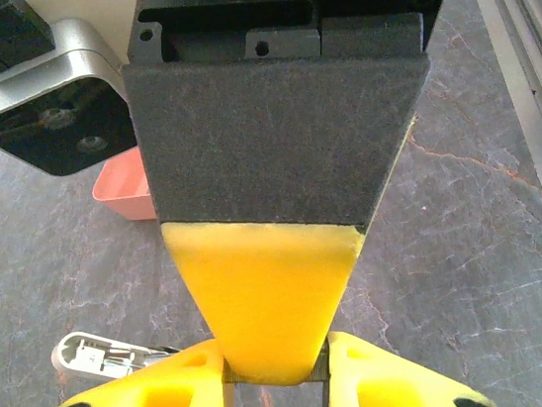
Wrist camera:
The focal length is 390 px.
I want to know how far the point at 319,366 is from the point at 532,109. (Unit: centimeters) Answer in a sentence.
I'd say 30.9cm.
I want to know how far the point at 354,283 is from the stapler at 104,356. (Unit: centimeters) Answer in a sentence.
I'd say 16.9cm.
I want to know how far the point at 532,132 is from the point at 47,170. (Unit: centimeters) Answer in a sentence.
I'd say 31.2cm.
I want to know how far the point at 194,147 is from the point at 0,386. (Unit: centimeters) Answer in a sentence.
I'd say 37.1cm.
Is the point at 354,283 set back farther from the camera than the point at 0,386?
no
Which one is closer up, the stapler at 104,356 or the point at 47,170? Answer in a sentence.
That would be the point at 47,170.
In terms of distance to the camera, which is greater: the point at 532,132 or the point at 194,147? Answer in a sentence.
The point at 532,132 is further away.
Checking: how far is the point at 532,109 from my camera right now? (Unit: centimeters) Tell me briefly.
Close to 29.7cm.
